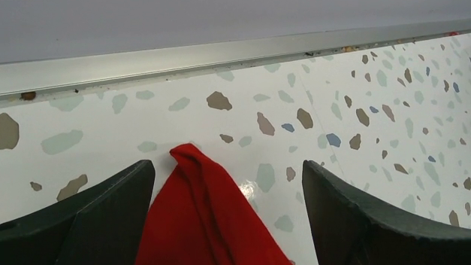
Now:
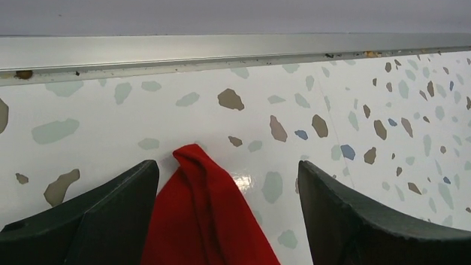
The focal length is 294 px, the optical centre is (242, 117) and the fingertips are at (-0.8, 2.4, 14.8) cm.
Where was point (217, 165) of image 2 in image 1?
[212, 160]
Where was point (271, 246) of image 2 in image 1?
[269, 231]
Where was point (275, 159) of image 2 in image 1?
[265, 151]
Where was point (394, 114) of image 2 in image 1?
[375, 102]
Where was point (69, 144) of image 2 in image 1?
[75, 152]
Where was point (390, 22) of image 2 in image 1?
[363, 17]
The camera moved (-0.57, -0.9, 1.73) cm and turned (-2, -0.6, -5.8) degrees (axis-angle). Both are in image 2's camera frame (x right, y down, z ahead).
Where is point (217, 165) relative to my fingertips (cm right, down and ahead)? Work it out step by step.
In image 1: (212, 160)
Lens distortion: small
With the camera's turn undone = (212, 160) rotated by (2, 0.6, 5.8) degrees = (212, 146)
Shift in y = 146 - 165 = -19 px
Pixels from centre = 146 - 117 = 29 px
Depth = (focal length * move down - pixels from centre * move ahead) / shift = (294 * (-0.9) - 29 * 1.73) / (-19) = (-264.6 - 50.17) / (-19) = -314.77 / (-19) = 16.6 cm
Right of the camera = (x - centre x) * depth / focal length = (217 - 242) * 16.6 / 294 = -1.4 cm
Down from the camera = (y - centre y) * depth / focal length = (165 - 117) * 16.6 / 294 = 2.7 cm
From the fingertips = (right, down, depth) - fingertips = (-1.4, 2.7, 16.6) - (-0.8, 2.4, 14.8) = (-0.6, 0.3, 1.8) cm
Between the fingers? maybe
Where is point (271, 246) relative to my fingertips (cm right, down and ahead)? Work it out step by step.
In image 1: (269, 231)
Lens distortion: small
With the camera's turn undone = (269, 231) rotated by (2, 0.6, 5.8) degrees = (261, 222)
Shift in y = 222 - 246 = -24 px
Pixels from centre = 222 - 117 = 105 px
Depth = (focal length * move down - pixels from centre * move ahead) / shift = (294 * (-0.9) - 105 * 1.73) / (-24) = (-264.6 - 181.65) / (-24) = -446.25 / (-24) = 18.6 cm
Right of the camera = (x - centre x) * depth / focal length = (271 - 242) * 18.6 / 294 = 1.8 cm
Down from the camera = (y - centre y) * depth / focal length = (246 - 117) * 18.6 / 294 = 8.2 cm
From the fingertips = (right, down, depth) - fingertips = (1.8, 8.2, 18.6) - (-0.8, 2.4, 14.8) = (2.6, 5.8, 3.8) cm
Between the fingers? no
